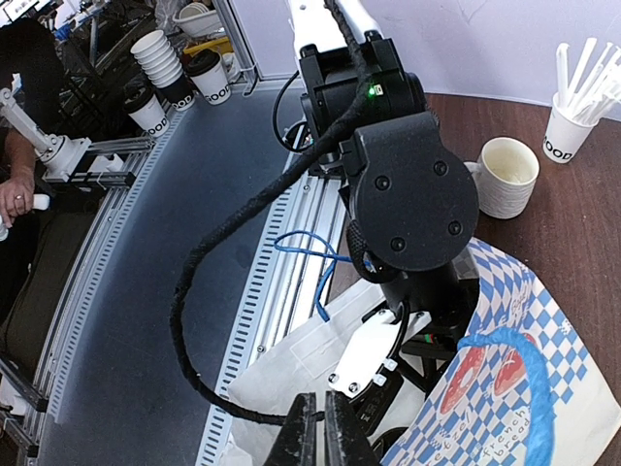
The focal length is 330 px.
Q1. From the camera, how far is the spot at (579, 257)?
[A] 0.395 m
[B] 0.663 m
A1. A

Q2. From where this photo was taken, how far away is the spot at (130, 68)?
[A] 4.225 m
[B] 2.766 m
A2. B

Q3. Depth estimate for the spot at (282, 223), please.
[A] 0.534 m
[B] 1.099 m
A3. A

